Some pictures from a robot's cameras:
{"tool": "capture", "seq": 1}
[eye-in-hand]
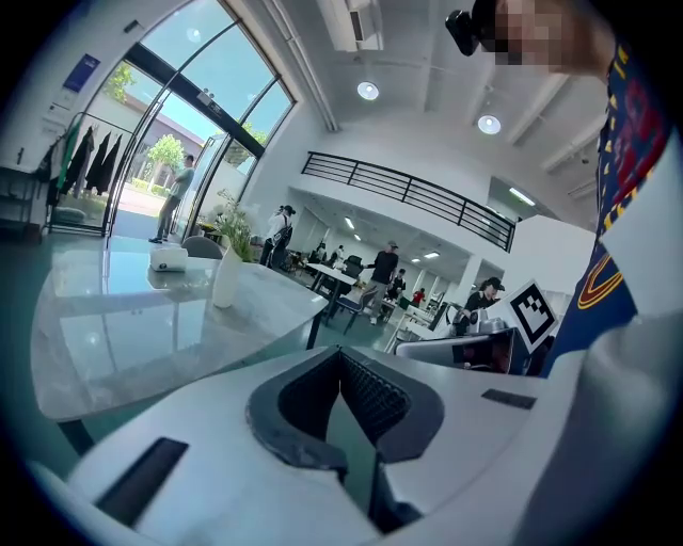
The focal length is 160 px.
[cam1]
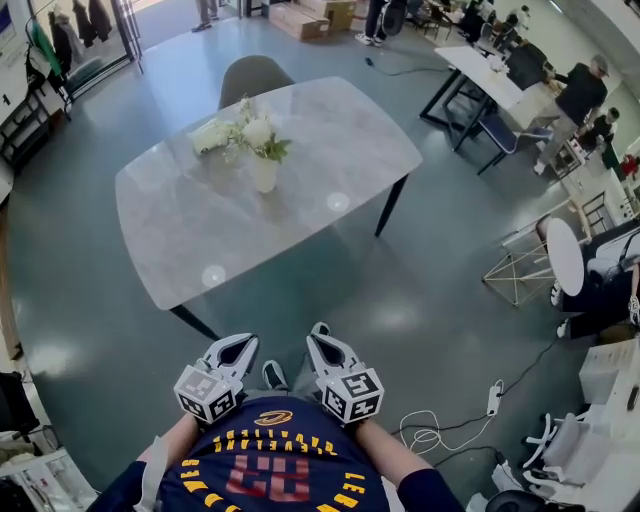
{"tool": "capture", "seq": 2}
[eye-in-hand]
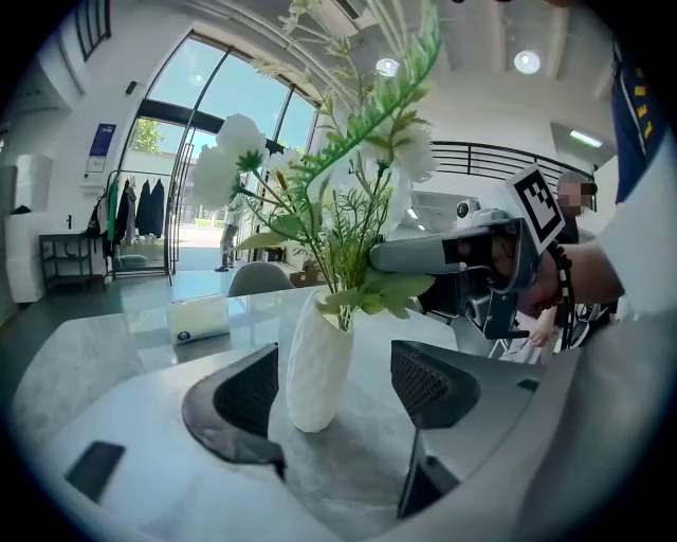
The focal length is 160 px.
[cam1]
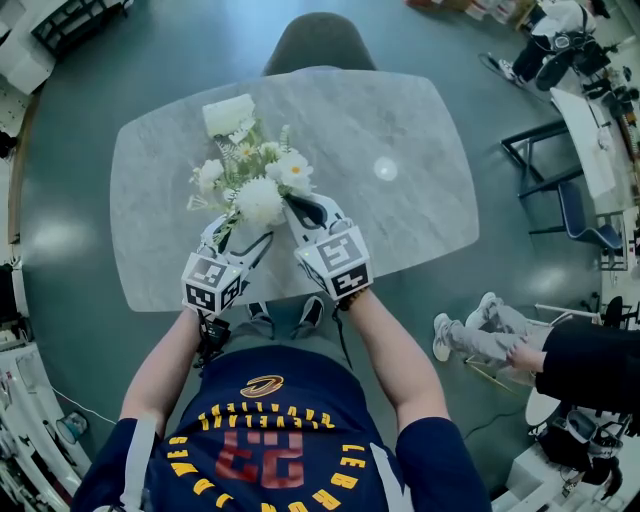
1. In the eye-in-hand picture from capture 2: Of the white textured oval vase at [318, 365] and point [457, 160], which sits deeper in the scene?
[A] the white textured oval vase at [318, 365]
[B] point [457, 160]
B
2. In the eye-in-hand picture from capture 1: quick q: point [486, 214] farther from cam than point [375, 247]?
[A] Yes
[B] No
B
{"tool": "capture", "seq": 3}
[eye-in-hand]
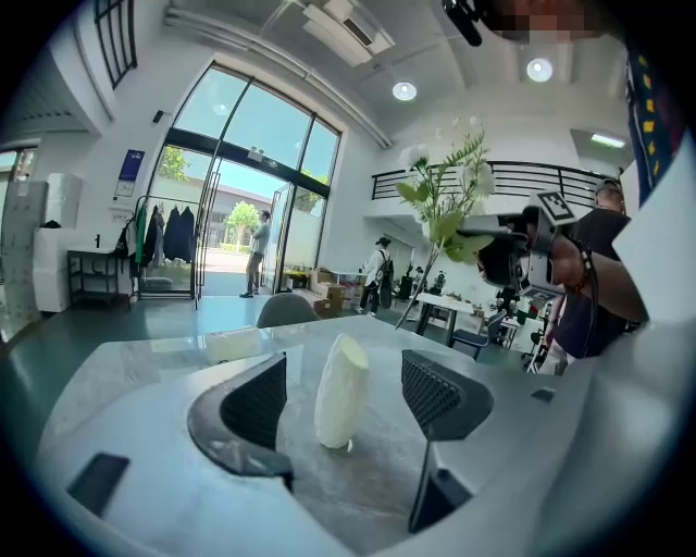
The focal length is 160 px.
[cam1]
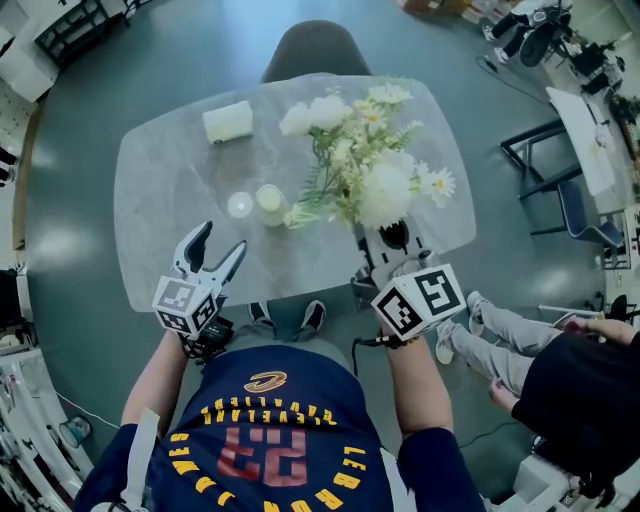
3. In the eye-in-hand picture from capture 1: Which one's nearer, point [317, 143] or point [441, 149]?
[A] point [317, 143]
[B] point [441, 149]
B
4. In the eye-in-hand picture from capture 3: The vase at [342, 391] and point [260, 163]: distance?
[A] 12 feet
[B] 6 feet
A
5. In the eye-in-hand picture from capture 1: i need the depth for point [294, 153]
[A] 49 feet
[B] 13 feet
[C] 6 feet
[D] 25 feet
B
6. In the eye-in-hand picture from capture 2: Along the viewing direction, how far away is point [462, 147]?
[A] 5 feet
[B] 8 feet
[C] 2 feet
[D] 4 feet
B
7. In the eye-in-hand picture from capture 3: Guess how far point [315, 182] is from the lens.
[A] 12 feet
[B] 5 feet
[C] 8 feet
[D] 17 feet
A
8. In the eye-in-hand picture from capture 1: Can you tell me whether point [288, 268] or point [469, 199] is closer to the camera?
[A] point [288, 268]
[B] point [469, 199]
B
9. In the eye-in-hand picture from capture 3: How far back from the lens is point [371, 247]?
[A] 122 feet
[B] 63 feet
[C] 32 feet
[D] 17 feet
D
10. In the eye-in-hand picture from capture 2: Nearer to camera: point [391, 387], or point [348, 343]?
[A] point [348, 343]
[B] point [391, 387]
A
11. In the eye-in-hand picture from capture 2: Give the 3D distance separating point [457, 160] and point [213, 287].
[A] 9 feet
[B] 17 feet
B
